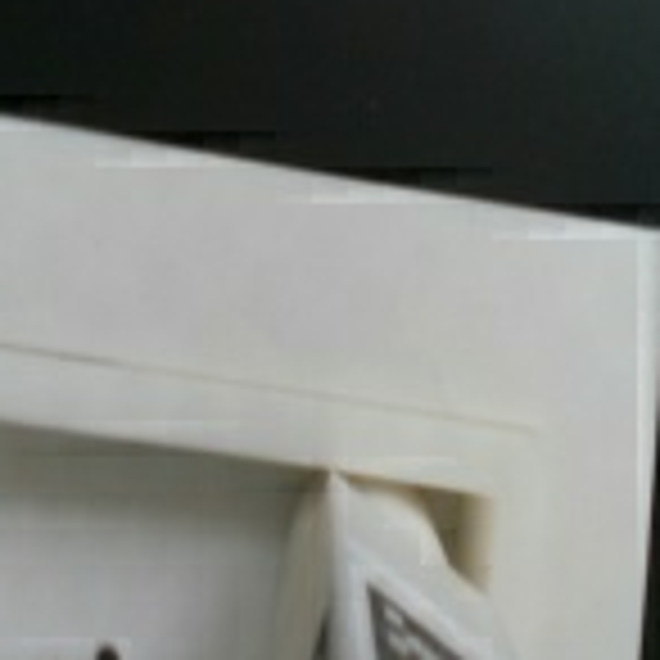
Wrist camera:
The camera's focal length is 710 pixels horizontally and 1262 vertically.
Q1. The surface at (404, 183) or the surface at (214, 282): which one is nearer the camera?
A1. surface at (214, 282)

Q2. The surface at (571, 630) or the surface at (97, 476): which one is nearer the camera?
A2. surface at (571, 630)

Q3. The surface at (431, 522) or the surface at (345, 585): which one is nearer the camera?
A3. surface at (345, 585)

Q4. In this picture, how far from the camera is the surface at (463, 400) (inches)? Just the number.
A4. 4.6

